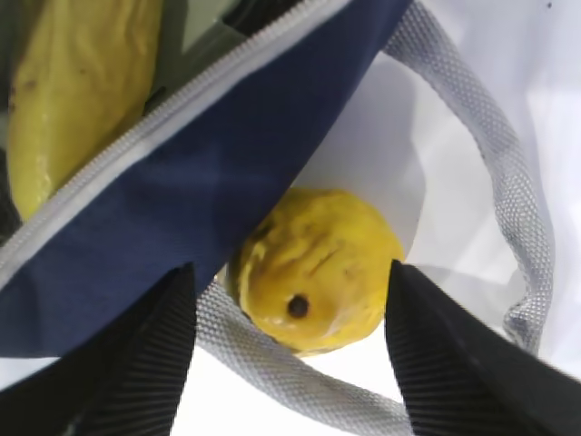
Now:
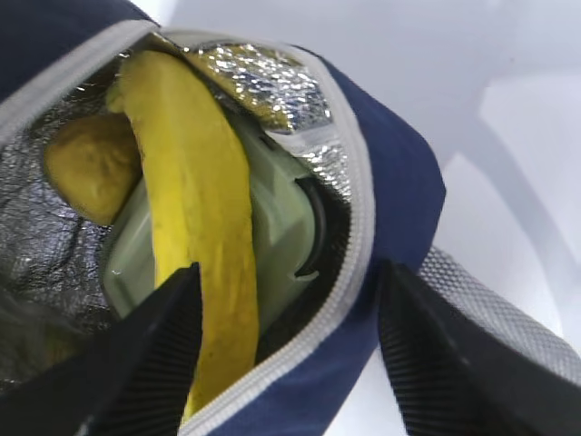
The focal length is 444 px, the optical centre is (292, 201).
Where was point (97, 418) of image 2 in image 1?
on the gripper
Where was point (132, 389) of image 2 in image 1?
on the gripper
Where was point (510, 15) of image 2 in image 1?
out of view
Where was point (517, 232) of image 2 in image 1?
[455, 33]
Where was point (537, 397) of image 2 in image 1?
on the gripper
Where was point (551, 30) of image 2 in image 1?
out of view
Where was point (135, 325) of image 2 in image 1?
on the gripper
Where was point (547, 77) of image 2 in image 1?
out of view
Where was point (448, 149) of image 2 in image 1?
out of view
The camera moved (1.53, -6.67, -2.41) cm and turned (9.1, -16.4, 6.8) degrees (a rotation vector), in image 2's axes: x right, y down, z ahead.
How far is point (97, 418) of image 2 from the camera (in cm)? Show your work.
In image 1: it moves with the camera, so can't triangulate
Estimated depth ~ 6.0 cm
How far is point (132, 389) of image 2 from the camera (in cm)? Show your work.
In image 1: it moves with the camera, so can't triangulate
Estimated depth ~ 7.3 cm
